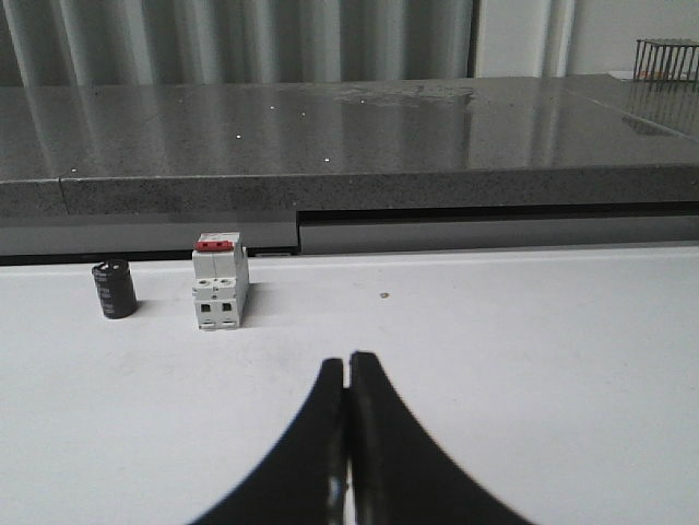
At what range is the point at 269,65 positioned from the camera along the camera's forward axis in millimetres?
991

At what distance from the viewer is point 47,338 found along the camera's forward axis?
0.462 m

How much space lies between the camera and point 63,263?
0.589 m

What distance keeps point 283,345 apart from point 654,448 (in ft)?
0.892

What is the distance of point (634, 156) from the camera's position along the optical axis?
573mm

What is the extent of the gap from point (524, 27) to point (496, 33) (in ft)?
0.180

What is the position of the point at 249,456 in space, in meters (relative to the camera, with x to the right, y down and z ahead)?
(-0.061, 0.131, 0.342)

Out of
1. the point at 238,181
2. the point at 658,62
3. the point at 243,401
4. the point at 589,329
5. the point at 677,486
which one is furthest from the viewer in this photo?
the point at 658,62

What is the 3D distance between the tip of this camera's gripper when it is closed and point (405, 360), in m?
0.317

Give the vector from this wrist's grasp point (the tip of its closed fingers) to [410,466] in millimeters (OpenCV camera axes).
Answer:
(6, -3, -44)

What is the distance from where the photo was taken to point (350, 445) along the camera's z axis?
0.092 meters

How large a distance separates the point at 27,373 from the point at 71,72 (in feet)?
2.553

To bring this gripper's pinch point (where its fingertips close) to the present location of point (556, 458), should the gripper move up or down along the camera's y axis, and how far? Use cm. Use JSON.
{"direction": "down", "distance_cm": 9.7}

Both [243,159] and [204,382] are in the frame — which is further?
[243,159]

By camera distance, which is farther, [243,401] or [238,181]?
[238,181]

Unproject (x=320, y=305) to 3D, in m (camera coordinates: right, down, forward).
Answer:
(-0.024, 0.052, 0.502)

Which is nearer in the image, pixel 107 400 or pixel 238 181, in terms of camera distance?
pixel 107 400

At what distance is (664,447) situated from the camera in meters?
0.341

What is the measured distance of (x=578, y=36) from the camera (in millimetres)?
1052

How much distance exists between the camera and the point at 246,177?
1.764 feet

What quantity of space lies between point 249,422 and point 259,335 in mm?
102

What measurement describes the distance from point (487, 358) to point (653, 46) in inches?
33.75

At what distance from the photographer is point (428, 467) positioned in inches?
2.85

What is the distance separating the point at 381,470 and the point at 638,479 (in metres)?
0.317

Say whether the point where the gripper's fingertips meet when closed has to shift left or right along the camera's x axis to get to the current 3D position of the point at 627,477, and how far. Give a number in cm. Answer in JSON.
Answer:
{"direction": "right", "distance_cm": 16.4}

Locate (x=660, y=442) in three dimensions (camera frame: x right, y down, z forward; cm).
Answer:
(20.0, 12.3, 34.6)

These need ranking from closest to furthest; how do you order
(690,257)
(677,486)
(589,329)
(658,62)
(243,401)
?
(677,486) < (243,401) < (589,329) < (690,257) < (658,62)
